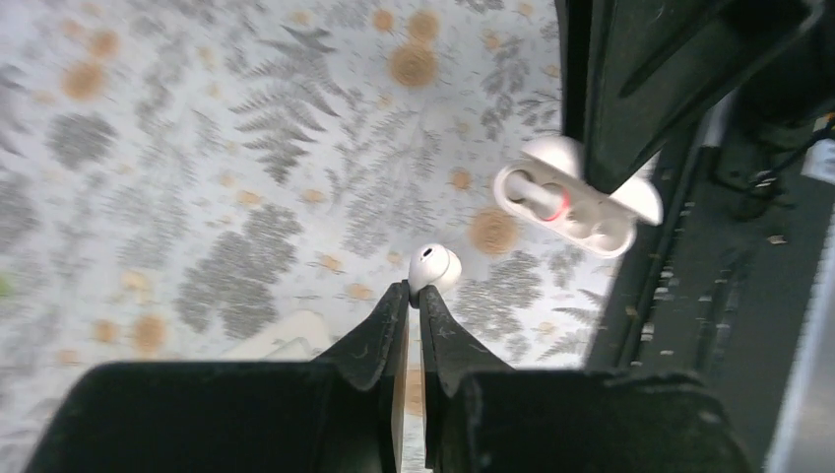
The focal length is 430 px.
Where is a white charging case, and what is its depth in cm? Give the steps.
Position in the image: (596, 222)
Edge pixels: (513, 162), (636, 222)
Apparent size = sqrt((636 - 513)^2 + (222 - 162)^2) = 137 px
True size ≈ 6.1 cm
Distance = focal length * true size / apparent size = 430 * 6.1 / 137 = 19.1 cm
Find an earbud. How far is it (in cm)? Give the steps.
Position in the image: (436, 263)
Edge pixels: (408, 280), (458, 258)
Apparent size = sqrt((458 - 408)^2 + (280 - 258)^2) = 55 px
True size ≈ 1.8 cm
Distance = focal length * true size / apparent size = 430 * 1.8 / 55 = 14.1 cm
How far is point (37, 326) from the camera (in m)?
0.363
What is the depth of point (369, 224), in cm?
37.1
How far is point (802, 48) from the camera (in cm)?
32.1
